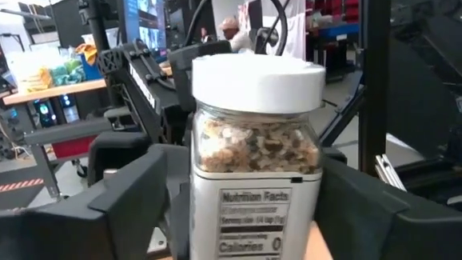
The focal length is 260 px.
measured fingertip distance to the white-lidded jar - 0.030 meters.
